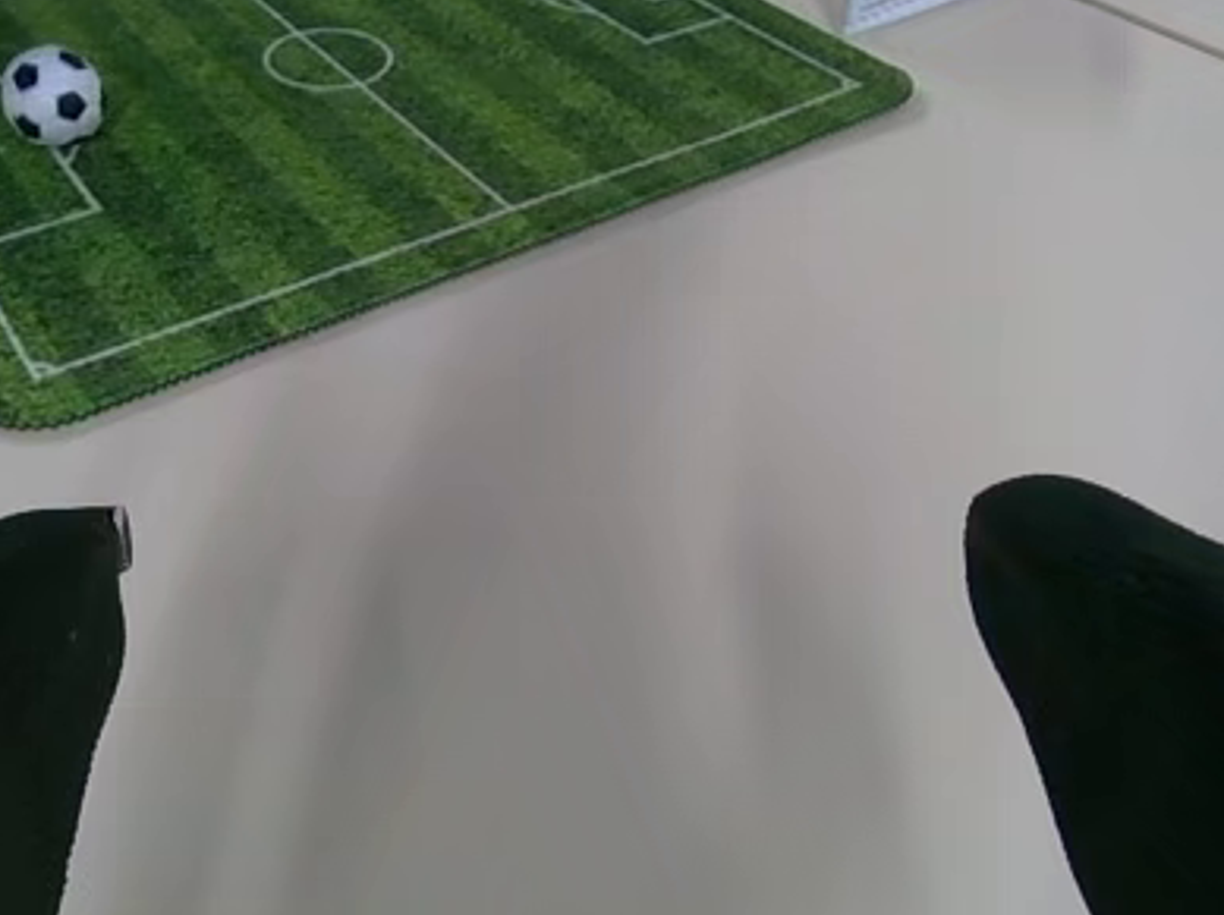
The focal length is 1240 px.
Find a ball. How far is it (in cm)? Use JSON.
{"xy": [48, 92], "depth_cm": 28.4}
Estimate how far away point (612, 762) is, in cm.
16.7
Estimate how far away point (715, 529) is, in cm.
19.9
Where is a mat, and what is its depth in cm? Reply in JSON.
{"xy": [429, 130], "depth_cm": 29.1}
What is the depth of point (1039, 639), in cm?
9.0
